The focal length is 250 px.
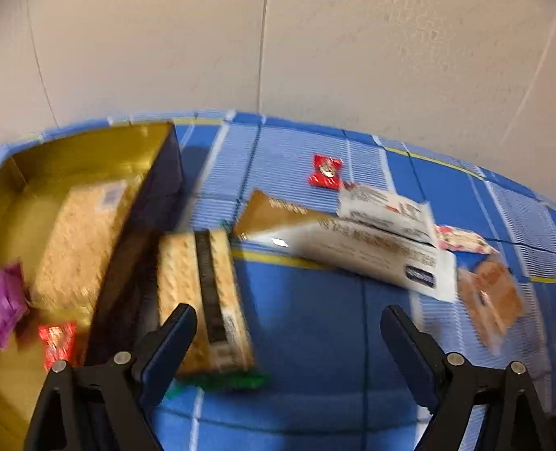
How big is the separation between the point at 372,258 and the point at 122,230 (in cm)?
15.8

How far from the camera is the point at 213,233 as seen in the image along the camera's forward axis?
0.517ft

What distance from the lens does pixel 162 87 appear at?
0.28 m

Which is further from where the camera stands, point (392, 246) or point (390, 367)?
point (392, 246)

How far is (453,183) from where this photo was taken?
0.24 meters

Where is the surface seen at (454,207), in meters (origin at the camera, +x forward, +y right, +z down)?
(0.219, 0.187, -0.021)

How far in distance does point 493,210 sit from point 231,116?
1.118ft

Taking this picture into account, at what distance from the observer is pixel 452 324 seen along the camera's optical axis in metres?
0.14

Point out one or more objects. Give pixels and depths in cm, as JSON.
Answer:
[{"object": "cracker pack", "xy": [205, 297], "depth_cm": 13.2}, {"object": "snack packets", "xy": [376, 252], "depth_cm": 16.7}, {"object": "gold-lined box", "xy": [87, 155], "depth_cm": 20.1}]

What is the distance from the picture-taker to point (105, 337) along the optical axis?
0.310 ft

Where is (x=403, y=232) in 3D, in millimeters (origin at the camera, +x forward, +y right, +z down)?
(175, 95, 5)

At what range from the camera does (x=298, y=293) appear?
15.5 centimetres

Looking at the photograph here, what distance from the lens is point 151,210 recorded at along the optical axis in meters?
0.15

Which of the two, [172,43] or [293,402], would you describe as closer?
[293,402]

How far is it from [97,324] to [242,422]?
0.296ft

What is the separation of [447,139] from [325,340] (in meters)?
0.35

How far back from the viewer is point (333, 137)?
26.5cm

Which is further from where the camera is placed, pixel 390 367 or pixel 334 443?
pixel 390 367
